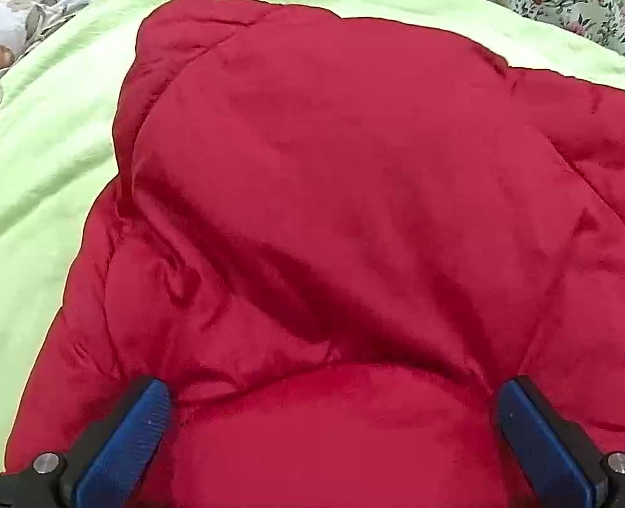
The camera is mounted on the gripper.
In this picture, how far from the camera is the red quilted jacket near <384, 207> (inches)? Roughly is fine. Answer in JSON.

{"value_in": 4}

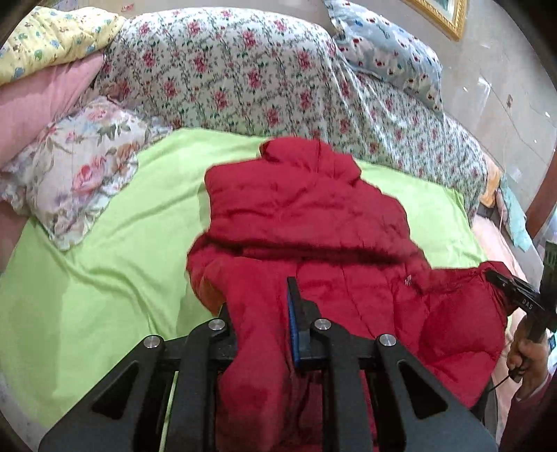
In this picture, how far from the camera is the lime green sheet near <104, 264> (inches)? Roughly is fine. Answer in JSON.

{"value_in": 10}

